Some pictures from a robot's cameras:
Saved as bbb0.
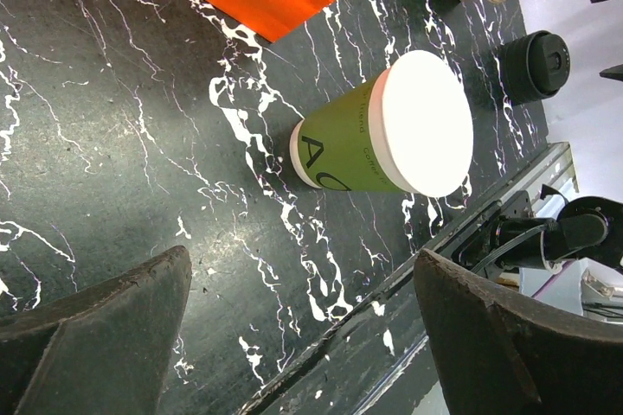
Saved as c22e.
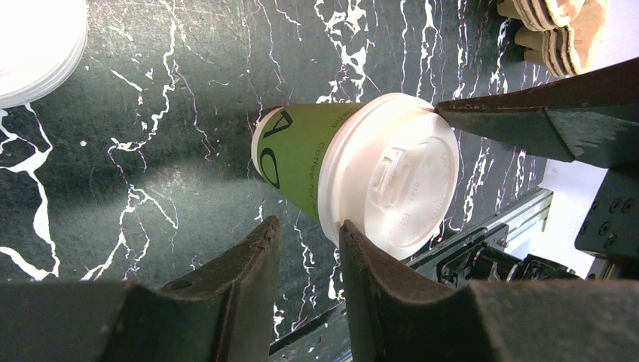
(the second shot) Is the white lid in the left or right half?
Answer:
Left
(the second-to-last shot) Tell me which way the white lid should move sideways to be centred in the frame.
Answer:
Left
